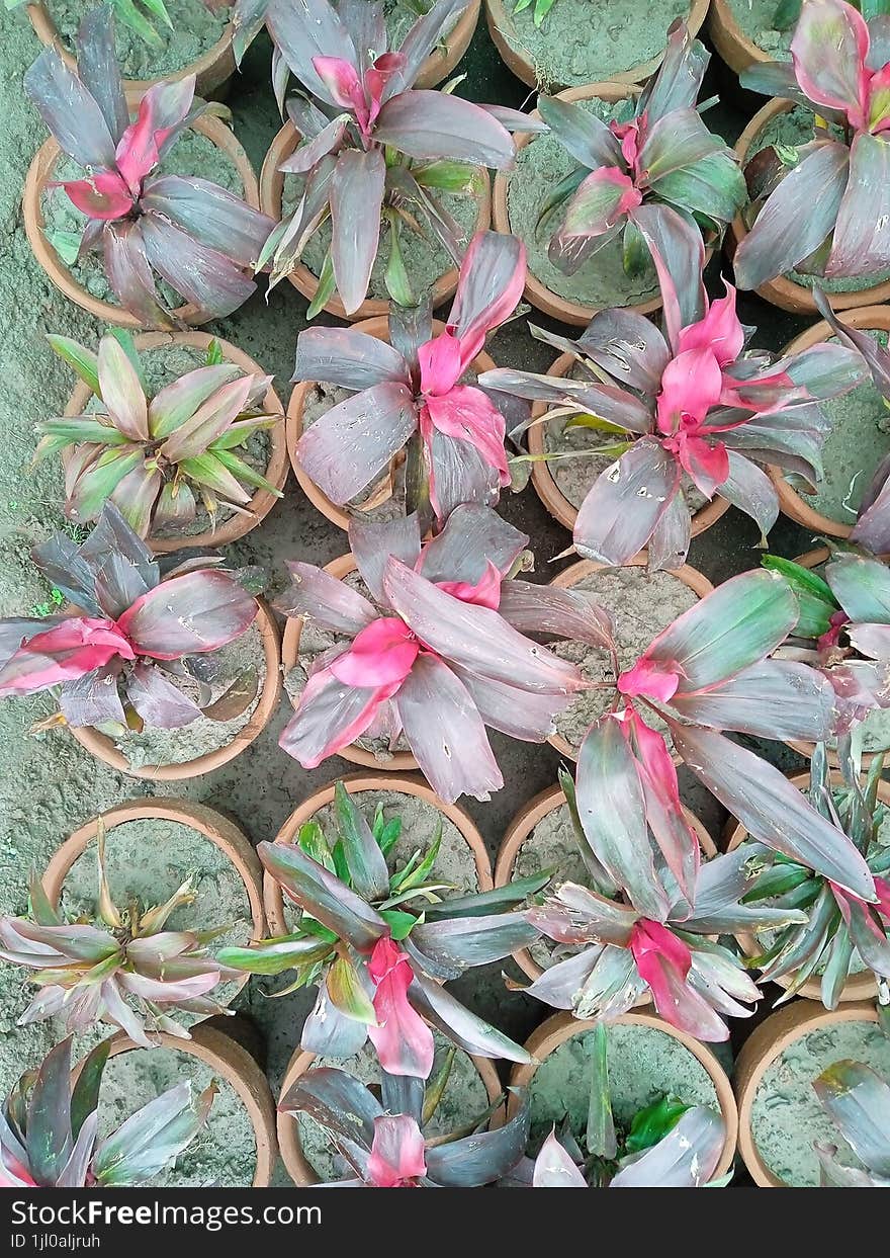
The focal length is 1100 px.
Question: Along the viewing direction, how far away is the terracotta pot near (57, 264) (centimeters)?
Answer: 114.7

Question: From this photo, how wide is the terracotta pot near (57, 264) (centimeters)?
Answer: 24.0

